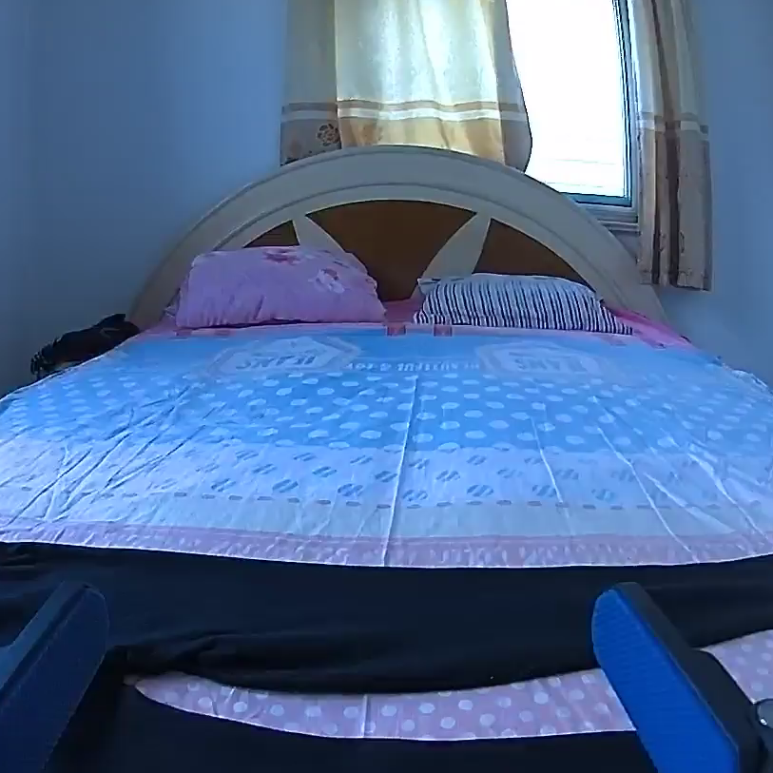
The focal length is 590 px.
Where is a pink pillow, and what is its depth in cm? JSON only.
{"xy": [249, 283], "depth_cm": 160.8}
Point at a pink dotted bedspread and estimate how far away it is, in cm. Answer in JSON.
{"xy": [297, 442], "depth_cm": 81.0}
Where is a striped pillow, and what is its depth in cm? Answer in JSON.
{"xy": [487, 300], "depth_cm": 163.3}
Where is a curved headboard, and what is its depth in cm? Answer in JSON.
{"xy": [414, 215], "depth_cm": 187.4}
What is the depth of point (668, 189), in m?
1.712
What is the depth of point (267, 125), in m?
1.887
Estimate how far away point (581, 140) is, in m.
1.858
